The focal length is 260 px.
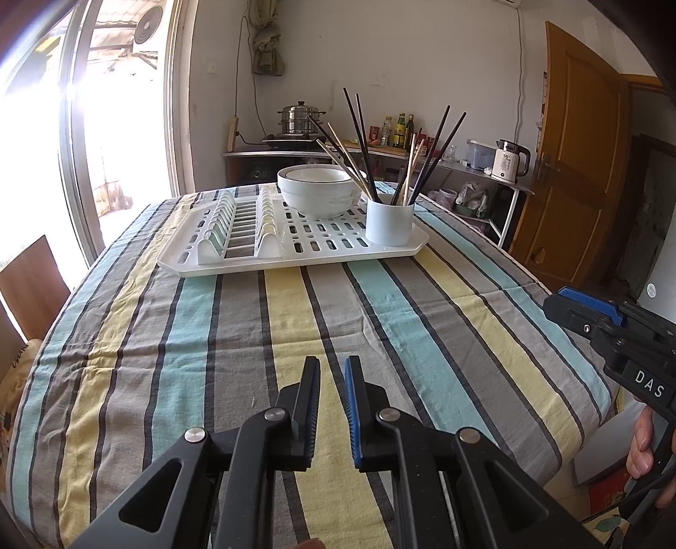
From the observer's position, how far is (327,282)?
0.299 metres

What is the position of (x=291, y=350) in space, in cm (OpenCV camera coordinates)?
(-3.9, 6.4, 21.3)

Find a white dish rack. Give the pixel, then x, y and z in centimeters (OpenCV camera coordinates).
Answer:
(281,248), at (-7.0, -3.3, 32.0)

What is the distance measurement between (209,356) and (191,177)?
1.412m

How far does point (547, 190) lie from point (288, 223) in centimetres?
159.2

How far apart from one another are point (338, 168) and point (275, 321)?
355mm

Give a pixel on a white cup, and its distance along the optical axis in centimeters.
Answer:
(389, 224), 34.7 centimeters

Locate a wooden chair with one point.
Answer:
(32,275)

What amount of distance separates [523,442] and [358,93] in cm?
193.8

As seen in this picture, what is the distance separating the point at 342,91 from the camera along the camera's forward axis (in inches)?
59.00

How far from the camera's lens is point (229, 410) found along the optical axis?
159 millimetres

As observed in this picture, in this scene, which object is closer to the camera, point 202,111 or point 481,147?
point 202,111

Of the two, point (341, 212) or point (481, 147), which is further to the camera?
point (481, 147)

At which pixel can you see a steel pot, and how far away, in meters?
(300, 120), 1.381 meters

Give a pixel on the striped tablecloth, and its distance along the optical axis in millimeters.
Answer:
[296,339], 224 millimeters

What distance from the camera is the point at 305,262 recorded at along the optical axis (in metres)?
0.308

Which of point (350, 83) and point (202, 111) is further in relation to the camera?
point (350, 83)

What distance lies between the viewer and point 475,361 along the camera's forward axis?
21.2 centimetres

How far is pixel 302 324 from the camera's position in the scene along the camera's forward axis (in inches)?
9.46

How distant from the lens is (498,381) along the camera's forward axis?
0.633ft

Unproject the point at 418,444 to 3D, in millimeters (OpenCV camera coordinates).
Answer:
(23, 47, 59)

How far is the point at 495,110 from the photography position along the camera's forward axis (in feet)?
4.192
